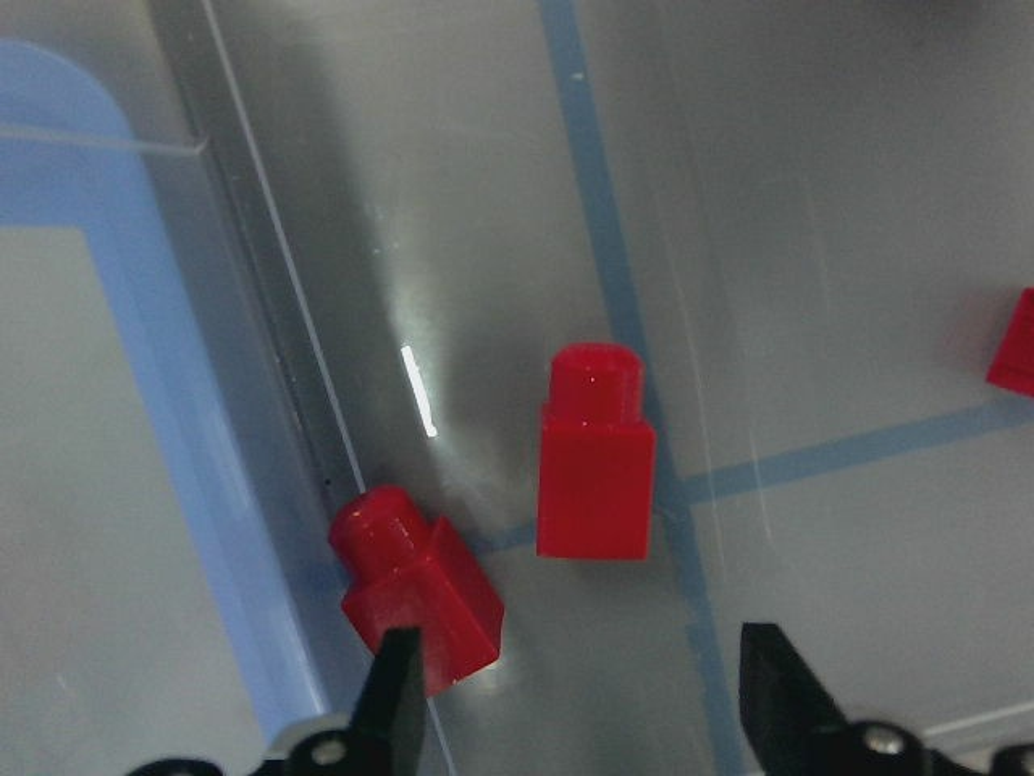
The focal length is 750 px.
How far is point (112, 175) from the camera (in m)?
0.185
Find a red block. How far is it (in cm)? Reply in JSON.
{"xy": [417, 577], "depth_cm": 21.3}
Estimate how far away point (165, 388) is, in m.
0.181
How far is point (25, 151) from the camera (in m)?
0.188
